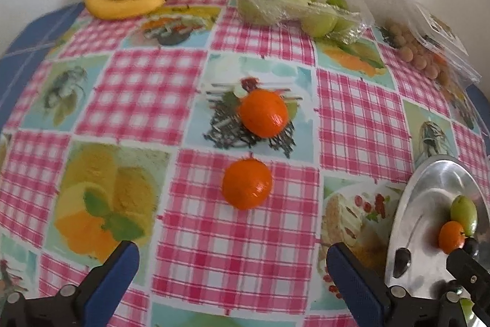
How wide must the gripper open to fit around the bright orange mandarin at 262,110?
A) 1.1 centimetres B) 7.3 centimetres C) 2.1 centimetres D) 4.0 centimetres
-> D
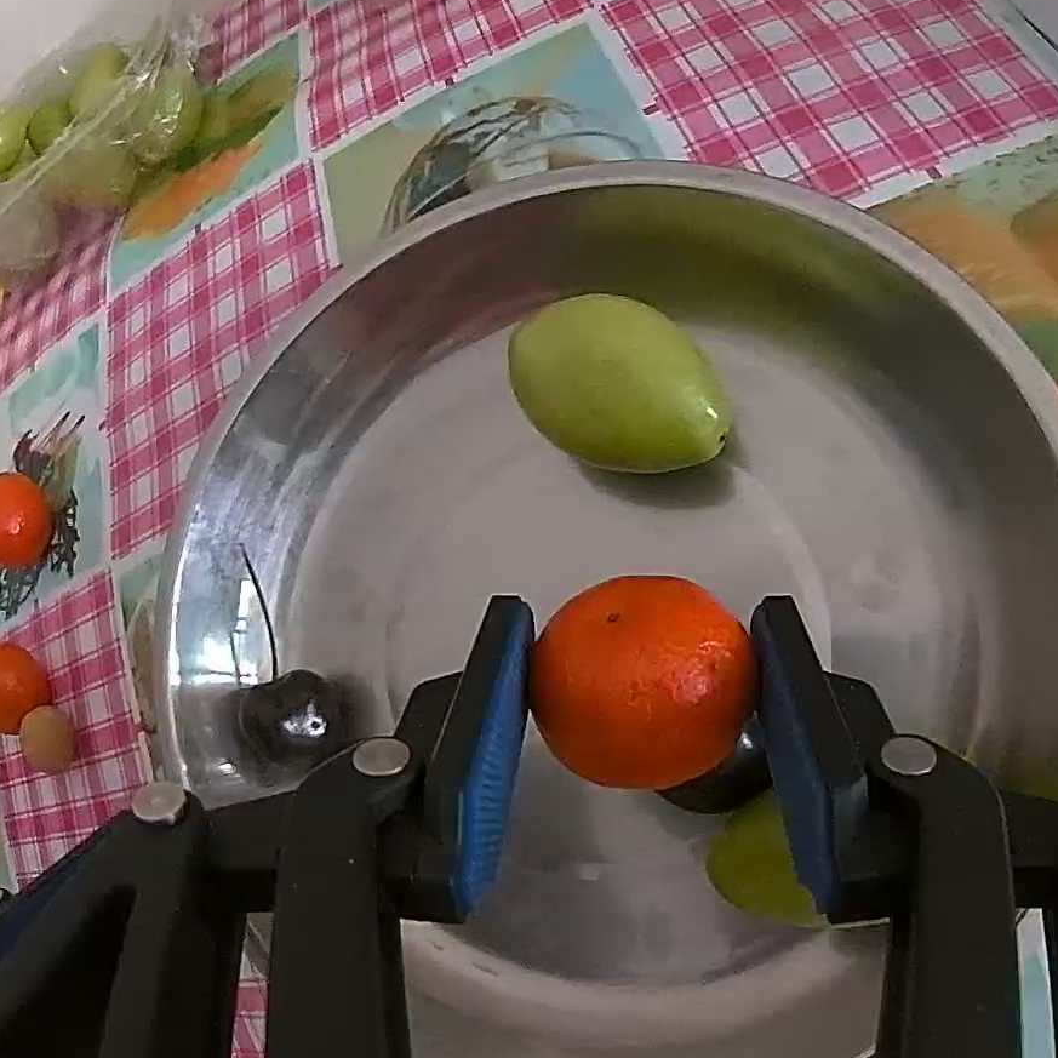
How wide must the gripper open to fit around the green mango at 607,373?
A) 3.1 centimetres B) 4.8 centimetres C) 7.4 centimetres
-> B
